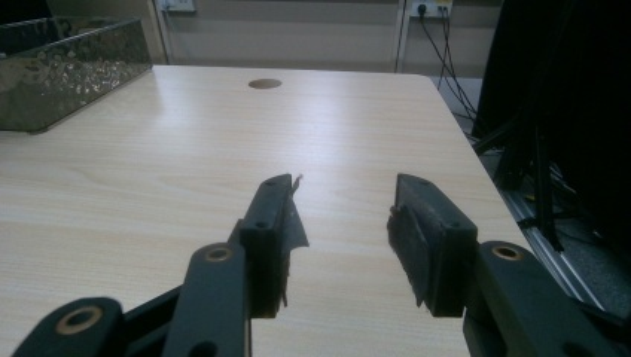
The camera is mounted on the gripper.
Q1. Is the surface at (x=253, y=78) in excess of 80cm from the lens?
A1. no

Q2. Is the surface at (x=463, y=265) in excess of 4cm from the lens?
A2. yes

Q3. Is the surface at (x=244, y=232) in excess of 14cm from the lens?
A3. no

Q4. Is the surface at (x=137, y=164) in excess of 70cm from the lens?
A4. no

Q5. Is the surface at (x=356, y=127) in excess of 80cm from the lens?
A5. no

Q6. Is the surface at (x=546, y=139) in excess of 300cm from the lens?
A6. no

